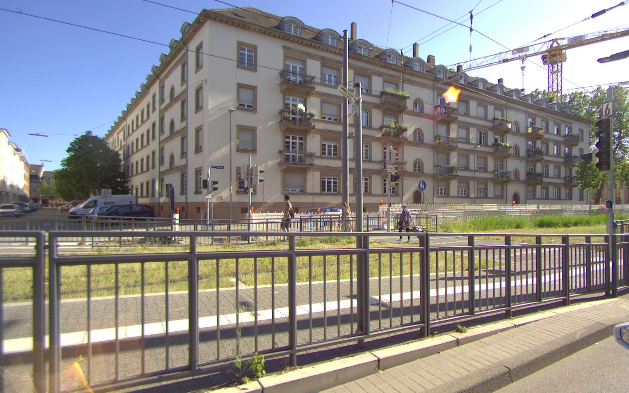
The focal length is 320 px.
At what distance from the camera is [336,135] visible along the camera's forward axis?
29.8m

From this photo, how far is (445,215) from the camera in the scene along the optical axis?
751 inches

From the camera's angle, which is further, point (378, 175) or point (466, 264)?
point (378, 175)

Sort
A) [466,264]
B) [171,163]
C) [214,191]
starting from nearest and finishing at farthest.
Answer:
[466,264] < [214,191] < [171,163]

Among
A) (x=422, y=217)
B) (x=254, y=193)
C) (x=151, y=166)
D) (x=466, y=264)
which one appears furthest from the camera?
(x=151, y=166)

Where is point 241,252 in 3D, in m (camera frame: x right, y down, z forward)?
(-2.30, 1.55, 9.80)

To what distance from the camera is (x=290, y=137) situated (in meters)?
27.8

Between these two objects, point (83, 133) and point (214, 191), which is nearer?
point (214, 191)

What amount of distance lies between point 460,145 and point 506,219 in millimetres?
19325

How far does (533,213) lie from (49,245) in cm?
3027

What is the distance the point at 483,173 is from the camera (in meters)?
40.9

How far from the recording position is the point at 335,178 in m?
29.9

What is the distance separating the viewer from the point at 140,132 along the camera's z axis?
43.5 metres

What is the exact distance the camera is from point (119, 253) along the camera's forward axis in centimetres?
896

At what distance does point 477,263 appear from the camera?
317 inches

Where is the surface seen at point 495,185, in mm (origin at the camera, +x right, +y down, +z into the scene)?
(23579, -1638, 42516)

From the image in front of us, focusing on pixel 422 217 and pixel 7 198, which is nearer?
pixel 422 217

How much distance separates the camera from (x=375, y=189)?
32.0 metres

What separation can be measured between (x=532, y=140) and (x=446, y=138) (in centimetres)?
1881

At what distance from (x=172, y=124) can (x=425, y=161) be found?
26.7 metres

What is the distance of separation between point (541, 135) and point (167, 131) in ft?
166

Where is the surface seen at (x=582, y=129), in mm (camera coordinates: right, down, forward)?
(44939, -11238, 54608)

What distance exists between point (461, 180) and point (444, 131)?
628 centimetres
